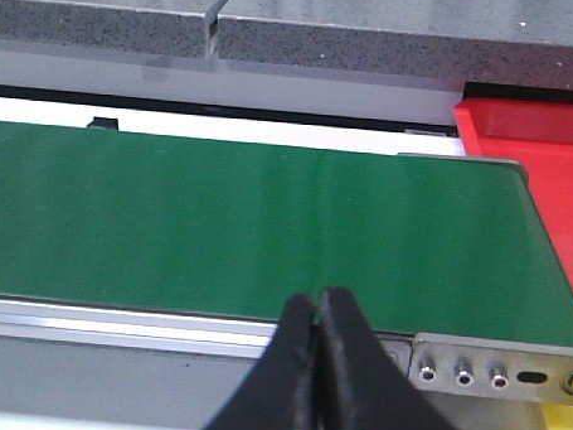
### Work out which of the surface at (257, 8) and the surface at (397, 238) is closer to the camera.
surface at (397, 238)

### Estimate depth: the surface at (346, 37). (in metres) No need to be exact.
0.50

### Which has the larger distance to the camera, the surface at (47, 121) or the surface at (171, 206)?
surface at (47, 121)

### Can you tell if the surface at (334, 32) is closer to the camera than the surface at (316, 240)?
no

### how far is the surface at (346, 37) from the surface at (171, 206) in real life
(in metres) No need to be exact.
0.26

